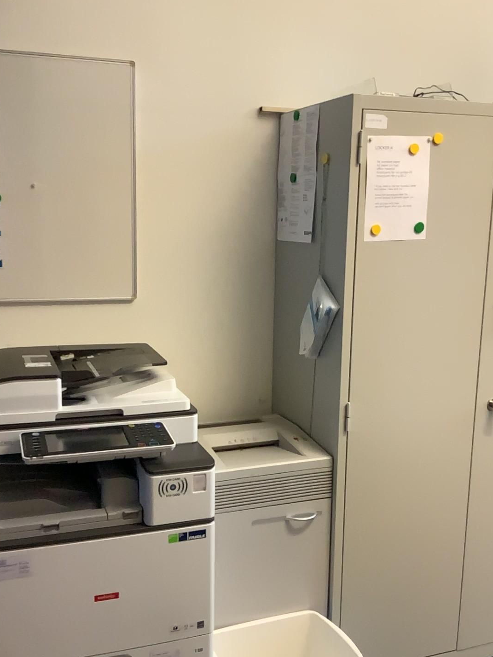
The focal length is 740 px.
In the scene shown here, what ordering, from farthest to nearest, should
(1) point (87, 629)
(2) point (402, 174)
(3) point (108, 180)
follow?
(3) point (108, 180), (2) point (402, 174), (1) point (87, 629)

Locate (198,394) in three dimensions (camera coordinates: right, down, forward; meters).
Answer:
(-0.17, 0.24, 2.63)

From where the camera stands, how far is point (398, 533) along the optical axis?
2409mm

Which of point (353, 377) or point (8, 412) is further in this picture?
point (353, 377)

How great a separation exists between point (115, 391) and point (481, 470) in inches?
50.9

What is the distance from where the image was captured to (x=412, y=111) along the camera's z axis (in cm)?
218

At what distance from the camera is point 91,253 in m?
2.39

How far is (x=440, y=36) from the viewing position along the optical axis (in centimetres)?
276

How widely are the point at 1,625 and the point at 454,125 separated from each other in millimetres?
1865

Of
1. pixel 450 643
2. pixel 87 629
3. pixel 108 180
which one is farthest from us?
pixel 450 643

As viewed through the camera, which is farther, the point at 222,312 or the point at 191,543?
the point at 222,312

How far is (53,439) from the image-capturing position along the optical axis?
1851 millimetres

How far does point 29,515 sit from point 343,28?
1.92 metres

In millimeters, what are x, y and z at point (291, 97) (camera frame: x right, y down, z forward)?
(155, -797, 2577)

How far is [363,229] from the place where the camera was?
2.18 m

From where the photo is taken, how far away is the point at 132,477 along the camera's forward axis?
6.19 ft

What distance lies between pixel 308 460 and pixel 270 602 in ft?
1.56

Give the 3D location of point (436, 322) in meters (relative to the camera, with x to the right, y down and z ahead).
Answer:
(0.60, -0.02, 2.33)

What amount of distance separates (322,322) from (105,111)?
95cm

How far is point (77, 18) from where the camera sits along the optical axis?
7.41 ft

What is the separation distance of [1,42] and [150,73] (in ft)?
1.50

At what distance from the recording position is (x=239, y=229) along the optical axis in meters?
2.58

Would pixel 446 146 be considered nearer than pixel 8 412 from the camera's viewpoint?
No
